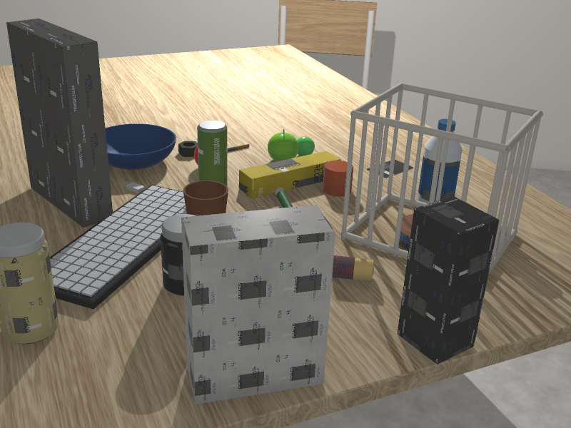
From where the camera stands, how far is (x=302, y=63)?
2.105m

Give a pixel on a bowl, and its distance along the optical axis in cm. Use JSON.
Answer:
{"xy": [138, 144], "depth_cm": 145.3}

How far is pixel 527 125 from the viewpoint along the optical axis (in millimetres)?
1021

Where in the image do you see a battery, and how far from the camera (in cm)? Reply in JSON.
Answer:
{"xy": [352, 268], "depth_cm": 102.5}

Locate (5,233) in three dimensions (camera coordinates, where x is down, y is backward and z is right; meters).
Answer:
(0.024, -0.843, -0.340)

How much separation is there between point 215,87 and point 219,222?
46.33 inches

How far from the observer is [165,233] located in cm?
95.1

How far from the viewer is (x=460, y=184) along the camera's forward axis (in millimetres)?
1364

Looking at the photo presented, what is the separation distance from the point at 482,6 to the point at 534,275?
8.182ft

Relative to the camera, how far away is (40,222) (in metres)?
1.167

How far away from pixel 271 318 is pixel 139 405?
0.607 ft

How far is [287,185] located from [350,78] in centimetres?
229.0

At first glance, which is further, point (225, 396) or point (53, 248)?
point (53, 248)

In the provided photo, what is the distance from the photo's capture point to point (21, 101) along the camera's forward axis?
119.3 centimetres

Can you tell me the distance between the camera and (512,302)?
1005mm

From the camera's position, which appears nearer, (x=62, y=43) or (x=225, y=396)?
(x=225, y=396)

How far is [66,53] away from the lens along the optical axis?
1025mm

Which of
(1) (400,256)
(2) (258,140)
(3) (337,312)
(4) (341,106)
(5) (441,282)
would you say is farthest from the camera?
(4) (341,106)

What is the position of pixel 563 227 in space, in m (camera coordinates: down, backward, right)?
(0.024, -1.217, 0.487)
